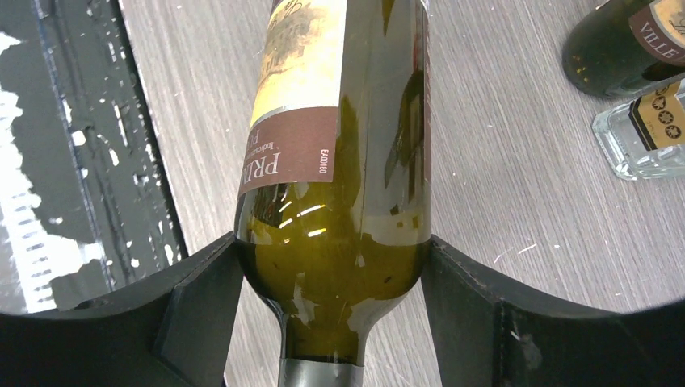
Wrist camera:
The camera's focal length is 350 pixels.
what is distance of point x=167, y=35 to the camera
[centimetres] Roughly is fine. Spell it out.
twenty-nine centimetres
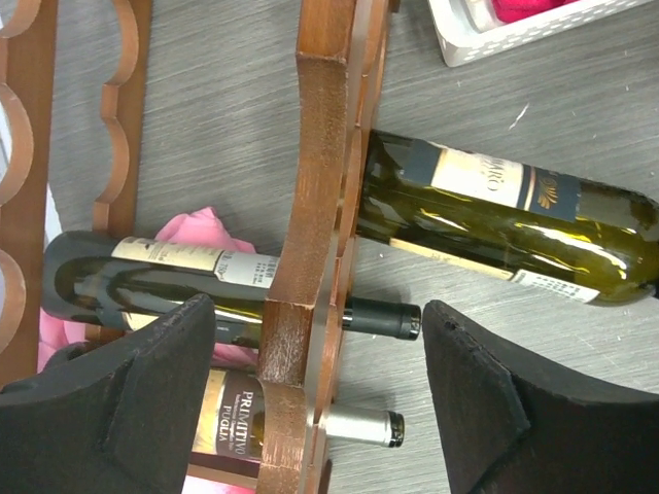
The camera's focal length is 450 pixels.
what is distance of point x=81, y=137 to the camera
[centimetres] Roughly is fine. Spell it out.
forty-one centimetres
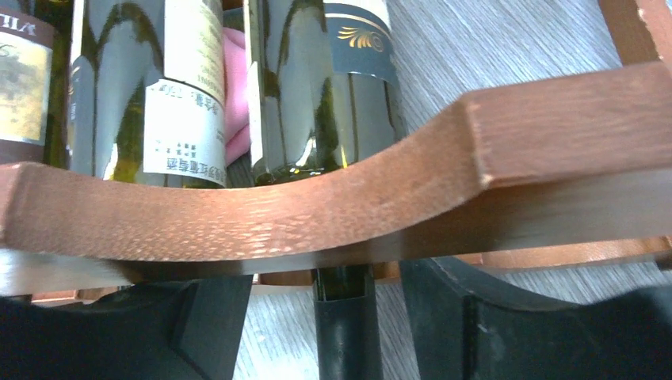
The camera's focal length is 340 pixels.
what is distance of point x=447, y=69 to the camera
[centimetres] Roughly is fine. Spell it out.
twenty-two centimetres
